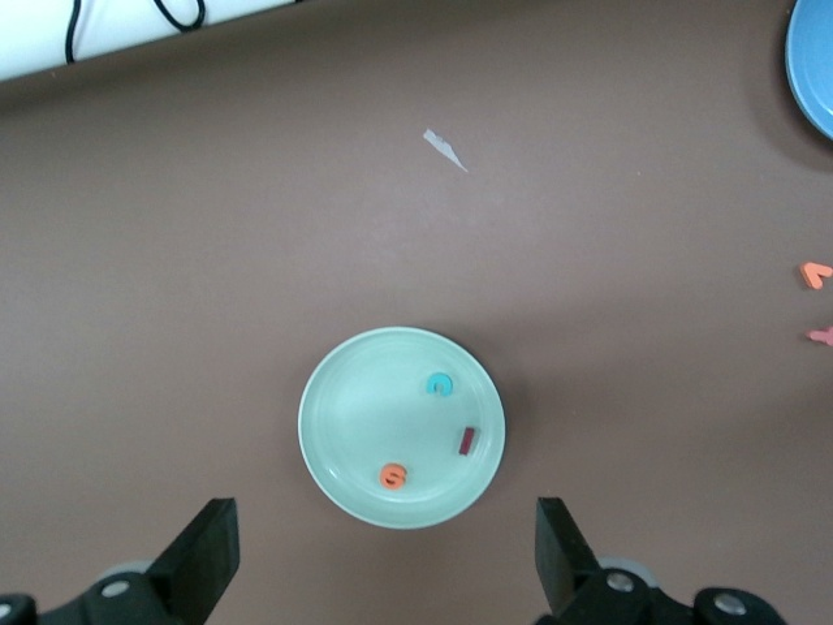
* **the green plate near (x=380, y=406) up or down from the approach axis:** Down.
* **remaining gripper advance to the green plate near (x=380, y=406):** 331 mm.
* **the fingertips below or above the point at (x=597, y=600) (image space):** Above.
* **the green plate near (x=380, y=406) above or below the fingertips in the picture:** Above.
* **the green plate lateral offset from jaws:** Left by 30 mm.
